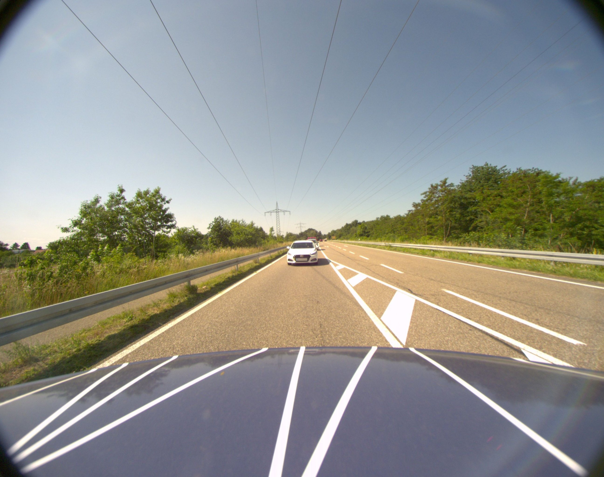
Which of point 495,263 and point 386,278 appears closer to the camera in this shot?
point 386,278

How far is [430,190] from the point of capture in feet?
93.2

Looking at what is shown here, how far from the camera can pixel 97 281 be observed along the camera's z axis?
7.35 metres

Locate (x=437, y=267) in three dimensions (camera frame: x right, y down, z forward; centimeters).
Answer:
(694, 136, 1098)

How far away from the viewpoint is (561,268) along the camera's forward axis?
8.39 meters

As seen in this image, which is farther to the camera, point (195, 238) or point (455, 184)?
point (455, 184)

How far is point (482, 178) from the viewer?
2614cm

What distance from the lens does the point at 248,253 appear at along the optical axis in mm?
21980

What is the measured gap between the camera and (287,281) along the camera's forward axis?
8.51m

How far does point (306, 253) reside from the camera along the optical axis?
41.9ft

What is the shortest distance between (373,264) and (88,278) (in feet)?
41.6

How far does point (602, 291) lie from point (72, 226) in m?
26.6

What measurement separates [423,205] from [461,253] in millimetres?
26325

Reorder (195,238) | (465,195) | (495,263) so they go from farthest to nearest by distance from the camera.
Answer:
(465,195) > (195,238) > (495,263)

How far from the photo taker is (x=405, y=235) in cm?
3553

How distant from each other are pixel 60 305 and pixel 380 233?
49864mm

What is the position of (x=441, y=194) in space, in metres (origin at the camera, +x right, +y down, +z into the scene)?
(18.84, -6.27, 28.86)

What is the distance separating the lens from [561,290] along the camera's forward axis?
595 centimetres

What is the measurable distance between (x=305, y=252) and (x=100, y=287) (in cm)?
880

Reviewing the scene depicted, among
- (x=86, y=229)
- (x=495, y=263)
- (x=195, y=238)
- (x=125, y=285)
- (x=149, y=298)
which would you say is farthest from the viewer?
(x=195, y=238)

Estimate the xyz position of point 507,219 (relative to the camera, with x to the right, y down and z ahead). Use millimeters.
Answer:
(16230, -1682, 16854)

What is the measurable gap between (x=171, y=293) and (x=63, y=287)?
4006mm

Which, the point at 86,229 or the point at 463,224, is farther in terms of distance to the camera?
the point at 463,224
